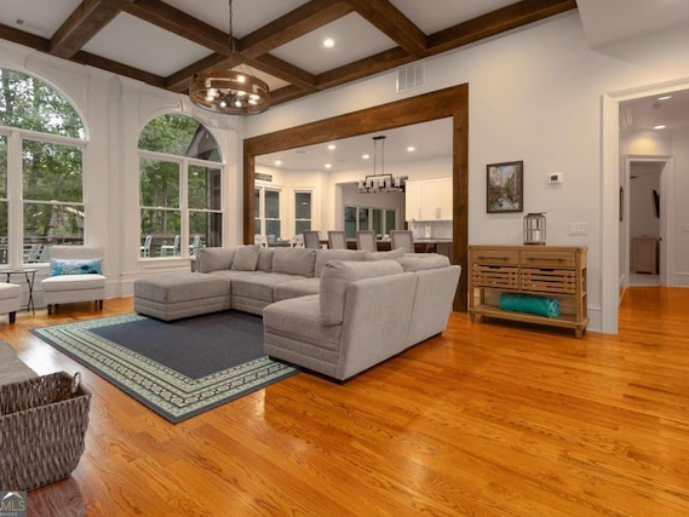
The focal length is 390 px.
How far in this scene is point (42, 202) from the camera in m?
5.45

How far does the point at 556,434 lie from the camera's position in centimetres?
201

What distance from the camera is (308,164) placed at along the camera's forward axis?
11.0 m

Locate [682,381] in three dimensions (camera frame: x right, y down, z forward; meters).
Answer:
(2.31, 0.85, 2.71)

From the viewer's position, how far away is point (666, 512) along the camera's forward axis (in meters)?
1.45

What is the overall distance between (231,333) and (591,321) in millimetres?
3720

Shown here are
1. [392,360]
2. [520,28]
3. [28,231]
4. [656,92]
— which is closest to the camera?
[392,360]

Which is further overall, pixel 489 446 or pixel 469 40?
pixel 469 40

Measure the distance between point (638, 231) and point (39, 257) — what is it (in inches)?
491

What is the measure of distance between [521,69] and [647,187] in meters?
7.64

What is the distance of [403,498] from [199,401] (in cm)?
135

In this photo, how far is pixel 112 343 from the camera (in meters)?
3.47

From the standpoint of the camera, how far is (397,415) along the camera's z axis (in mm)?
2175

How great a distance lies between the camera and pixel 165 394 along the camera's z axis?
2395mm

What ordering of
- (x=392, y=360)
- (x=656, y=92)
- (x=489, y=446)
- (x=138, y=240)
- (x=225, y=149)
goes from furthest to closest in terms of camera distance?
(x=225, y=149)
(x=138, y=240)
(x=656, y=92)
(x=392, y=360)
(x=489, y=446)

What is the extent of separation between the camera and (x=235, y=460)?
1.73 m

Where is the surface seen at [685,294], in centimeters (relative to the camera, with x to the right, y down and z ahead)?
(548, 58, 634)

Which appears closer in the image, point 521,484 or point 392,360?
point 521,484

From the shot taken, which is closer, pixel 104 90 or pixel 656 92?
pixel 656 92

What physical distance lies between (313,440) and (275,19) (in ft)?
15.2

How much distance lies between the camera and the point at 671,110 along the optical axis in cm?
601

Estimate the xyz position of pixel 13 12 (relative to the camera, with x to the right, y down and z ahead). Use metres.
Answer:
(-3.89, -2.89, 4.48)

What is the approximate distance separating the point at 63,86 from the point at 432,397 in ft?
21.1
